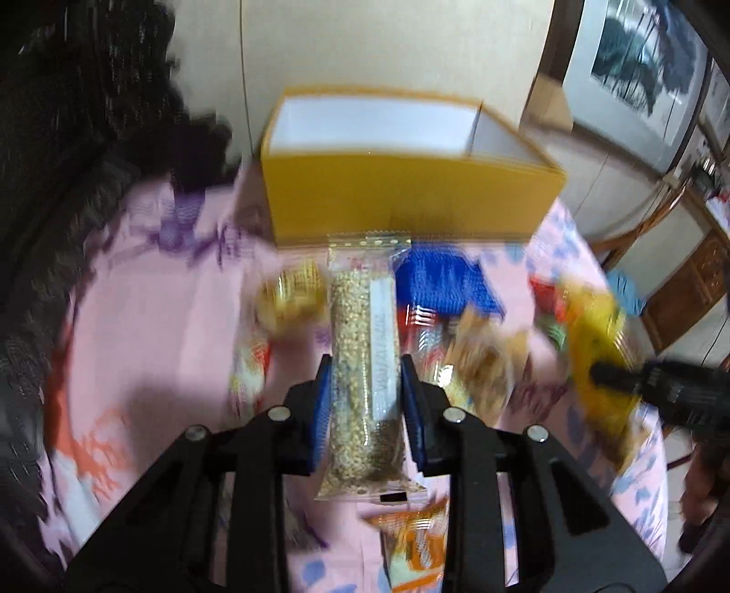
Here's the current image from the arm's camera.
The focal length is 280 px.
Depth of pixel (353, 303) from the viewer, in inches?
Roughly 4.8 in
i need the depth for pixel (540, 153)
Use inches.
Roughly 10.6 in
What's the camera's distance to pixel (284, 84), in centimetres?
Roughly 31.5 cm
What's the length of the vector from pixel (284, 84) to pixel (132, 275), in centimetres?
Roughly 33.2 cm
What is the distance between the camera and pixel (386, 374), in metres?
Roughly 0.105 m
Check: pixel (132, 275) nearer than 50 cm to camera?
Yes
